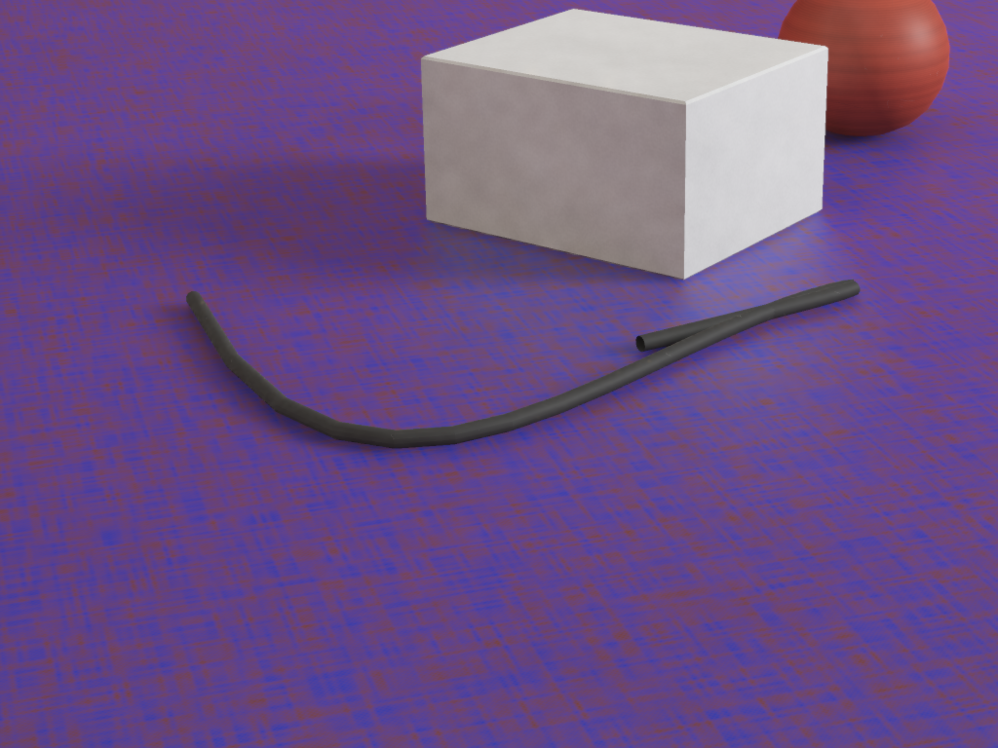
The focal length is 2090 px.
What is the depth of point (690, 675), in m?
0.410
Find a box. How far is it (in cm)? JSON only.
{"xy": [625, 138], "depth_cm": 61.5}
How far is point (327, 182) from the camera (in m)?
0.717
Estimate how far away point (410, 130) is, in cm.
77.6
